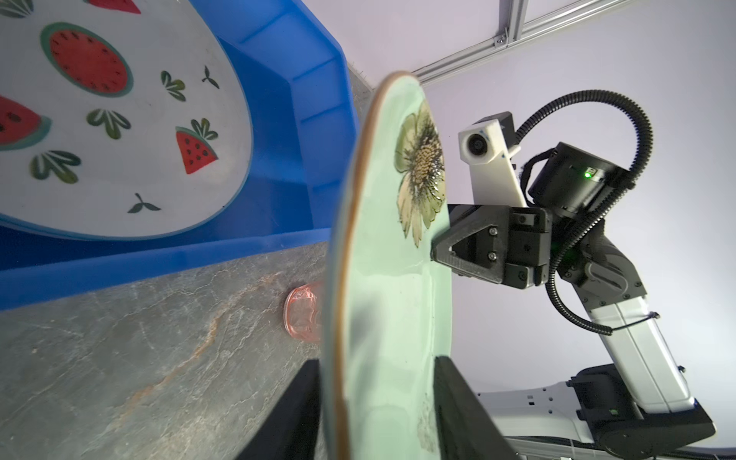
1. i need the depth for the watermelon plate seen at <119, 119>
16.8cm
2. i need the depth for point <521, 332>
71.0cm
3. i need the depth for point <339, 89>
36.2cm
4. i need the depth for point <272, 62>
34.4cm
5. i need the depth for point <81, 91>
15.4cm
